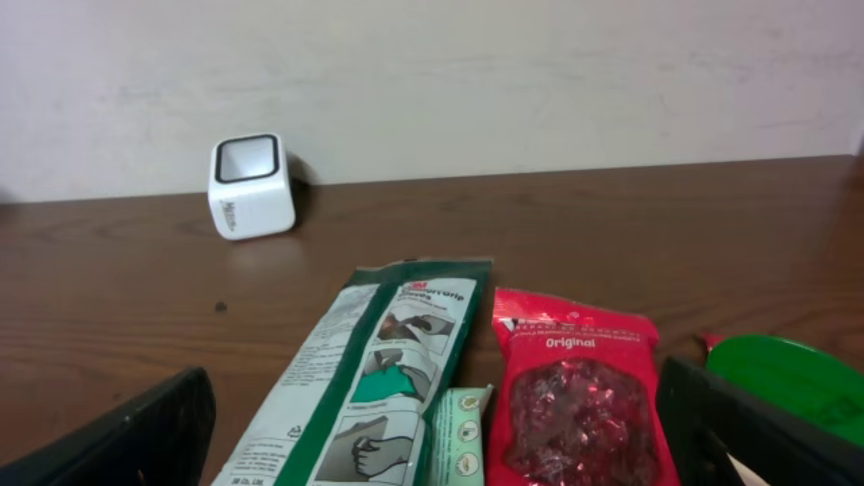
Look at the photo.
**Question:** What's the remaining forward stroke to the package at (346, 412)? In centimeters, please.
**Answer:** 11.6

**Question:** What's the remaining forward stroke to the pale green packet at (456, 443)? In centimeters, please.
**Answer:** 9.8

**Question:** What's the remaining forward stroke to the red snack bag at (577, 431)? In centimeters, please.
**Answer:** 10.0

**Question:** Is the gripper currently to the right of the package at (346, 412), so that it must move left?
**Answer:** yep

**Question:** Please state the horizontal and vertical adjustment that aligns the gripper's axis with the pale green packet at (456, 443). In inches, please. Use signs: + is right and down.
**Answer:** (0.6, 5.0)

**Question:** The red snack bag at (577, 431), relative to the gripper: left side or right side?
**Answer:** right

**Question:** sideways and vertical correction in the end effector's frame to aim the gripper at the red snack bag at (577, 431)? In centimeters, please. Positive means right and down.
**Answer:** (8.0, 12.0)

